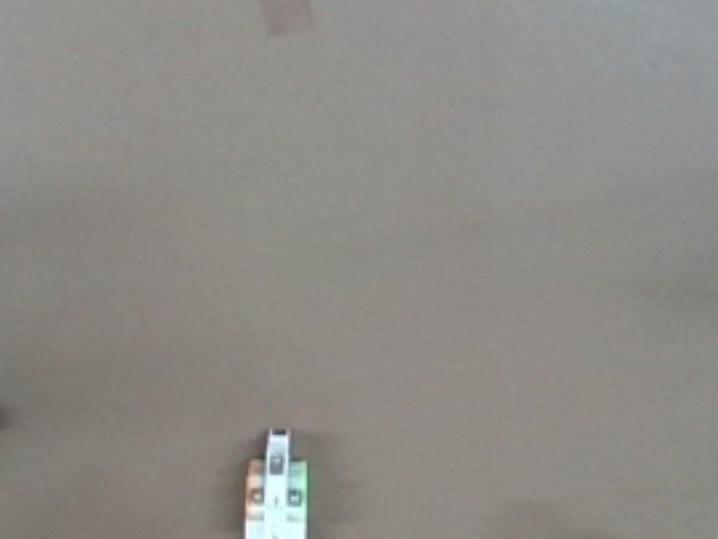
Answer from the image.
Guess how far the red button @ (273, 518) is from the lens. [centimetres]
51.0 cm.
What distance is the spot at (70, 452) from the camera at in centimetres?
53.6 cm.
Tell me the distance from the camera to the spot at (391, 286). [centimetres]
52.5 cm.
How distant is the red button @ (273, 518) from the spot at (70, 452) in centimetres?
11.4 cm.
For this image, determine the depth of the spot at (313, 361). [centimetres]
53.2 cm.
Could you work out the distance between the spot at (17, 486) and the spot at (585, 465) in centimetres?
29.6 cm.
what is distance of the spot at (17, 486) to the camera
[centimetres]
53.8 cm.
